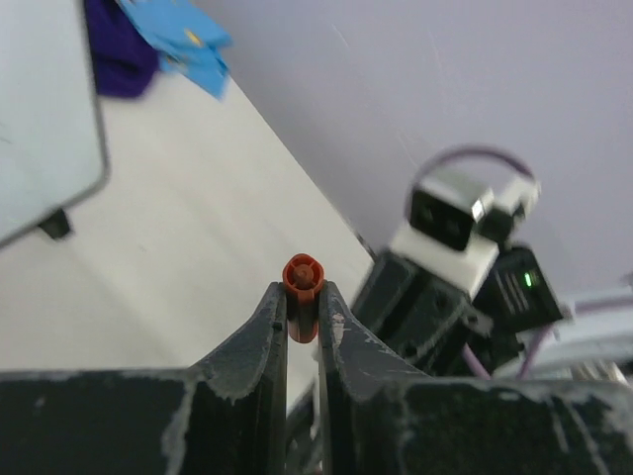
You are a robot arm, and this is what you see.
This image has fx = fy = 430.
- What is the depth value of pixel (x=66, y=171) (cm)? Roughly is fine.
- Depth: 36 cm.
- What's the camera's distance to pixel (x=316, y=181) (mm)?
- Roughly 805 mm.
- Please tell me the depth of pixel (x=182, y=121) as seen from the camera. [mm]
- The camera is 574 mm from pixel (x=182, y=121).
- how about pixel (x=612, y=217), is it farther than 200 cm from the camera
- no
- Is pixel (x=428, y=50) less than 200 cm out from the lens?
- yes
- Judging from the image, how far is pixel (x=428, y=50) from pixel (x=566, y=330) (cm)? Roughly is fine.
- Somewhere around 44 cm.
